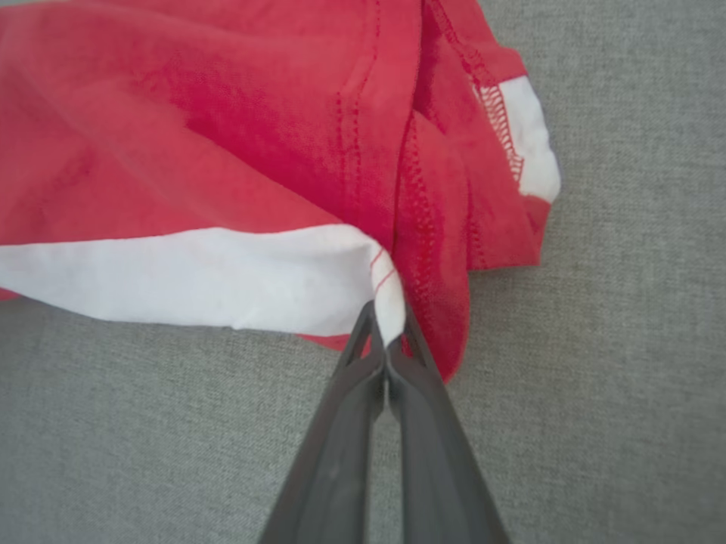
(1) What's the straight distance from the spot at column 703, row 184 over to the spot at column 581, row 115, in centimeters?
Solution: 3.9 centimeters
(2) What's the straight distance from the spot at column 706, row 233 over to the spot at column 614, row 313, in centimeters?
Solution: 3.2 centimeters
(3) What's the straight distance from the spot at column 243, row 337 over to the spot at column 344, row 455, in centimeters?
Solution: 7.5 centimeters
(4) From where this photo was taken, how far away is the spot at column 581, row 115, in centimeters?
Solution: 10.5 centimeters
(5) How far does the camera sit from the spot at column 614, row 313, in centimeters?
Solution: 9.1 centimeters
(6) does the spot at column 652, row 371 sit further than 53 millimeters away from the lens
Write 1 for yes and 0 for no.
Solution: 1
